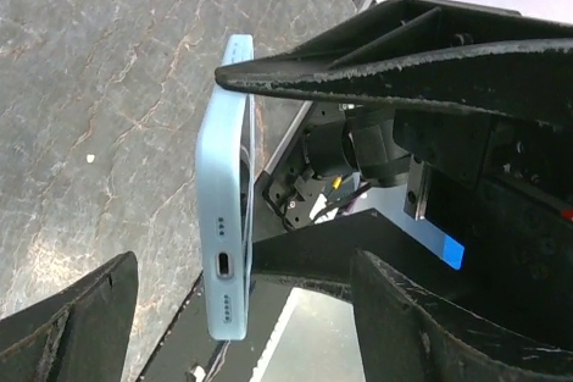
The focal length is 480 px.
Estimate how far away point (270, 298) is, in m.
0.515
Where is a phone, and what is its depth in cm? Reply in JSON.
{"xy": [226, 136], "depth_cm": 13.0}
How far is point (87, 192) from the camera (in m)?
0.386
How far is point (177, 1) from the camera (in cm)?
46.7
